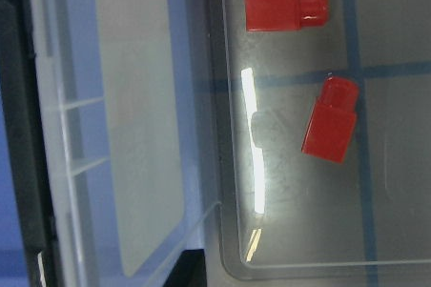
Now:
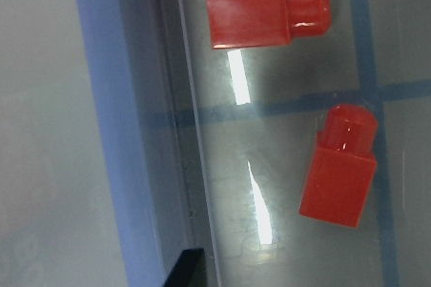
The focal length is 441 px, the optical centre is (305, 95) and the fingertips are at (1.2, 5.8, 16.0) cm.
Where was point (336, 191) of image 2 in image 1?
[329, 136]
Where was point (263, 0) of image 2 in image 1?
out of view
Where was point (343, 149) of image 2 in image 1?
[334, 105]
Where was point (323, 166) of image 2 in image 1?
[320, 117]
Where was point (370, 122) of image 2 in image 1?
[353, 88]
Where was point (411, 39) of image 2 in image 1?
[385, 34]
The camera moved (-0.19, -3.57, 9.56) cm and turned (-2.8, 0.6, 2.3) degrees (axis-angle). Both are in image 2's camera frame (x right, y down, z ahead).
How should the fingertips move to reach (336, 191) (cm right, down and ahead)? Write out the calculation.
Same point in image 1: (329, 136)
Lens distortion: small
Without the rotation = (329, 136) rotated by (2.8, -0.6, -2.3) degrees = (325, 113)
Shift in y = 113 - 191 = -78 px
Pixels from centre = 113 - 95 = 18 px
Depth = (focal length * move down - pixels from centre * move ahead) / shift = (441 * (-3.57) - 18 * 9.56) / (-78) = (-1574.37 - 172.08) / (-78) = -1746.45 / (-78) = 22.4 cm
Right of the camera = (x - centre x) * depth / focal length = (336 - 305) * 22.4 / 441 = 1.6 cm
Down from the camera = (y - centre y) * depth / focal length = (191 - 95) * 22.4 / 441 = 4.9 cm
Offset = (right, down, depth) - fingertips = (1.6, 4.9, 22.4) - (1.2, 5.8, 16.0) = (0.4, -0.9, 6.4) cm
Is that point where the fingertips would close? no
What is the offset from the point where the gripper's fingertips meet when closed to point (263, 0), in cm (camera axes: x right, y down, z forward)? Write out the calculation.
Same point in image 1: out of view, so can't triangulate
Depth by eye: about 20.1 cm
Right of the camera = (x - centre x) * depth / focal length = (263 - 305) * 20.1 / 441 = -1.9 cm
Down from the camera = (y - centre y) * depth / focal length = (0 - 95) * 20.1 / 441 = -4.3 cm
Offset = (right, down, depth) - fingertips = (-1.9, -4.3, 20.1) - (1.2, 5.8, 16.0) = (-3.1, -10.1, 4.1) cm
Is that point where the fingertips would close? no
